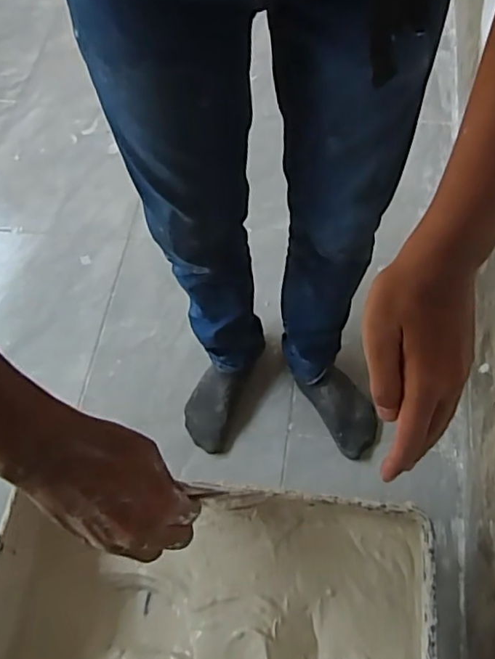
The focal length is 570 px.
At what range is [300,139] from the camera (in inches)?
24.93

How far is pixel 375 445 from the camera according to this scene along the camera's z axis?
0.99m

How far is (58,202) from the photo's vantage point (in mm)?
1333

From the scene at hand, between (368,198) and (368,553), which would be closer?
(368,553)

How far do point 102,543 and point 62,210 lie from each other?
3.562 ft

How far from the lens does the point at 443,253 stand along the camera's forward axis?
332 millimetres

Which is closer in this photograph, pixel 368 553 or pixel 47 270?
pixel 368 553

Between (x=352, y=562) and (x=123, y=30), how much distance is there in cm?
48.1

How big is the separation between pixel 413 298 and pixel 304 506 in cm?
24.4

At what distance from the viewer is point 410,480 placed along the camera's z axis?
3.148ft

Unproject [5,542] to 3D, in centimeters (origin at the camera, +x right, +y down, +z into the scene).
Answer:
(-19.3, 17.2, 47.6)

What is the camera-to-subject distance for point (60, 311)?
3.863 ft

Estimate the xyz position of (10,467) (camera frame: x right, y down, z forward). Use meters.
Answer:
(-0.136, 0.080, 0.343)

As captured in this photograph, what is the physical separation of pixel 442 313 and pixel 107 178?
113.6 centimetres

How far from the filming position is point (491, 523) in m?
0.77

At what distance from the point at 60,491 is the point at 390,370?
0.21m

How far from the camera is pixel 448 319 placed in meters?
0.34

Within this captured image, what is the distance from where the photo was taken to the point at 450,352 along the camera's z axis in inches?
13.39

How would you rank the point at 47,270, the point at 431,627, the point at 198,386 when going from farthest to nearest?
the point at 47,270
the point at 198,386
the point at 431,627

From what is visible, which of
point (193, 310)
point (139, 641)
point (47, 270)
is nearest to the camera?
point (139, 641)

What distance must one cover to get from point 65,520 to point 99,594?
0.17 meters

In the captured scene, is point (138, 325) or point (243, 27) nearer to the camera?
point (243, 27)

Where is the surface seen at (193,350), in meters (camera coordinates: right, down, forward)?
(-0.099, 0.039, 1.107)
